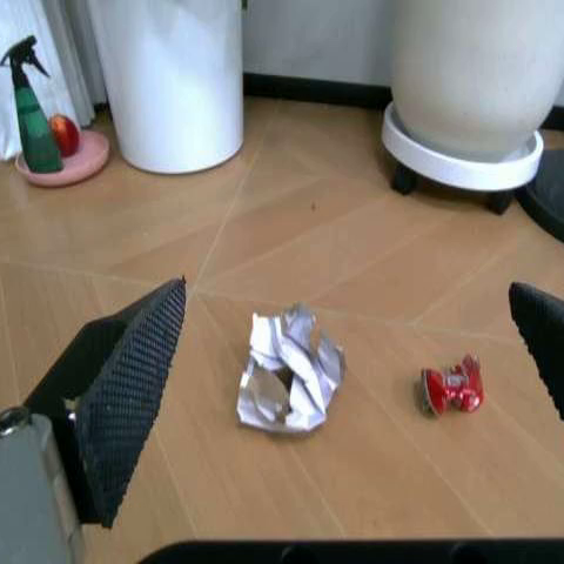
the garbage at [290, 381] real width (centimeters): 14
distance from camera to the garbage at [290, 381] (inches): 21
